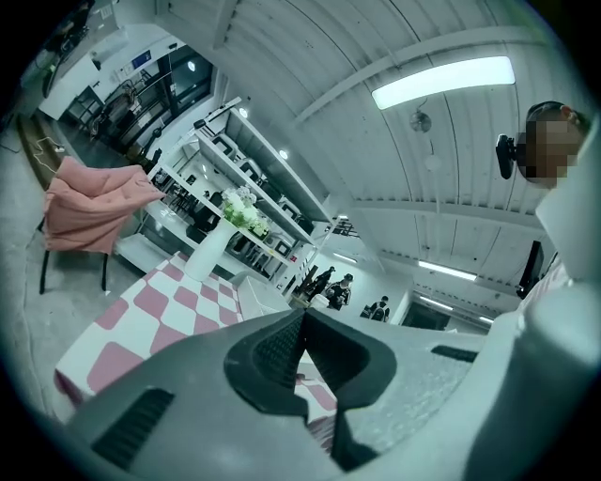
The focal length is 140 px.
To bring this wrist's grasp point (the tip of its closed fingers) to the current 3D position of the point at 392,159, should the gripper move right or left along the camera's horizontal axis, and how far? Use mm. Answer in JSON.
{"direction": "right", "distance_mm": 1290}

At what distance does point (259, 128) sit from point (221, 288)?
433.1cm

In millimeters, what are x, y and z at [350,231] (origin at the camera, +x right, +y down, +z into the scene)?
(1995, -272, 5611)

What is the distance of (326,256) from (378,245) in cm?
293.0

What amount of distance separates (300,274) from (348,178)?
2044 millimetres

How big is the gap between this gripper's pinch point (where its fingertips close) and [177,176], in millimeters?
1561

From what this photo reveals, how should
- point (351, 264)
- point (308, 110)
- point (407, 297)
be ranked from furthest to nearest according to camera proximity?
1. point (351, 264)
2. point (407, 297)
3. point (308, 110)

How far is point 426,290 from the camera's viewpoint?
3.98 metres

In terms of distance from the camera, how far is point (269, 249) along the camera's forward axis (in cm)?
161.0

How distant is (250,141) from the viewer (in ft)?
4.75

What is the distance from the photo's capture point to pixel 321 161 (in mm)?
2451

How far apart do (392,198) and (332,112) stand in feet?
5.79

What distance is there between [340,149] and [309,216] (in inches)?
50.02

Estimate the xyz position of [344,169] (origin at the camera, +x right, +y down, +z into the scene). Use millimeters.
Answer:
(801, -1302, 2477)

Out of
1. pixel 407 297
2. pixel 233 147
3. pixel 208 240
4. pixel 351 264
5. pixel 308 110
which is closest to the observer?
pixel 208 240

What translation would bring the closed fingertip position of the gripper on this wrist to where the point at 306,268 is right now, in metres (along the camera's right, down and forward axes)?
(0.059, 0.362, 1.825)

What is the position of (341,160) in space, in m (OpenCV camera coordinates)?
(0.710, -1.406, 2.319)

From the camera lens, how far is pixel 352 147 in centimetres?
194.2

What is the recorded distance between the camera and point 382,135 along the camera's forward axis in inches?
58.33

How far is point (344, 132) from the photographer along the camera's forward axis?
71.01 inches

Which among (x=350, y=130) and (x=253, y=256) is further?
(x=253, y=256)

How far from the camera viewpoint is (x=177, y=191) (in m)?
4.11

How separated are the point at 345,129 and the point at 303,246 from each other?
6.243 feet

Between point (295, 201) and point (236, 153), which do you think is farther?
point (295, 201)

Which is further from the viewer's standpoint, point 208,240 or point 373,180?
point 373,180

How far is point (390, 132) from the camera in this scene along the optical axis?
1.38 m

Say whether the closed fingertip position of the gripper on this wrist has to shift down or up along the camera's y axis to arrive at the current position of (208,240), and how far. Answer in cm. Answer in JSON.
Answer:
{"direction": "up", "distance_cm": 4.4}
